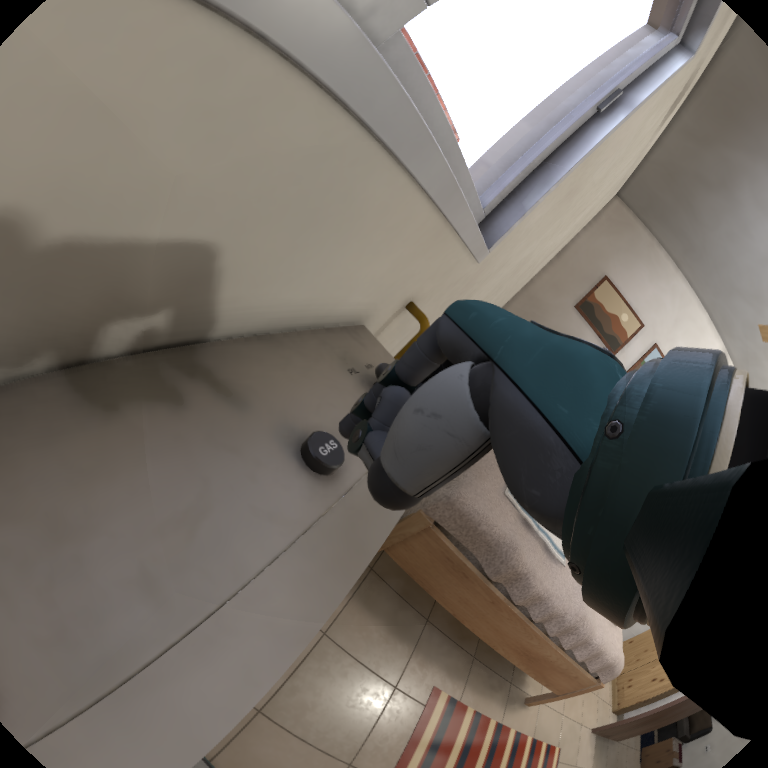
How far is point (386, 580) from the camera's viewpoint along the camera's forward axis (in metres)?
1.083

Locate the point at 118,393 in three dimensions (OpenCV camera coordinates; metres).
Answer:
(-0.138, 0.005, 0.118)

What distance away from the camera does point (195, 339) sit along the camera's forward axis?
7.11 inches

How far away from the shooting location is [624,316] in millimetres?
2008

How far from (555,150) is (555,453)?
67.0 centimetres

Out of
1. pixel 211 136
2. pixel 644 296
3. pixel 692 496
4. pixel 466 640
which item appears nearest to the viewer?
pixel 692 496

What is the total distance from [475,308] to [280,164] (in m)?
0.117

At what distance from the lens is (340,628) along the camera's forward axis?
81.0 cm

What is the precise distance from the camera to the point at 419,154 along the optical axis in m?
0.172

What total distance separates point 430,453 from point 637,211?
3.050 metres

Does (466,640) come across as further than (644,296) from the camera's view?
No

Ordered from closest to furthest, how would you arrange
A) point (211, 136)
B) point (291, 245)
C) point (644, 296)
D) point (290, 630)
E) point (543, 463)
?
point (543, 463)
point (211, 136)
point (290, 630)
point (291, 245)
point (644, 296)

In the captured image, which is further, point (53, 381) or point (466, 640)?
point (466, 640)

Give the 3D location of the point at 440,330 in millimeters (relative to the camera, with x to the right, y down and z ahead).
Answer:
(23, -21, 121)

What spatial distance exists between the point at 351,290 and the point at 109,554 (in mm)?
288

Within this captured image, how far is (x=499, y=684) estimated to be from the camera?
3.022 feet

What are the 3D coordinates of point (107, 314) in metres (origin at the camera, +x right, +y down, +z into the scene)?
(-0.137, -0.034, 0.106)

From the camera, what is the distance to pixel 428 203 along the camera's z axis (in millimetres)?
250

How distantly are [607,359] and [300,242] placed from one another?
186 millimetres

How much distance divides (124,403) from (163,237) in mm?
84

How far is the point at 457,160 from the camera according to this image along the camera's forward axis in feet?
0.945

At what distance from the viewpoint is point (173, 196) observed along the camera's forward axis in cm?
9.1

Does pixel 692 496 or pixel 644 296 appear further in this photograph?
pixel 644 296
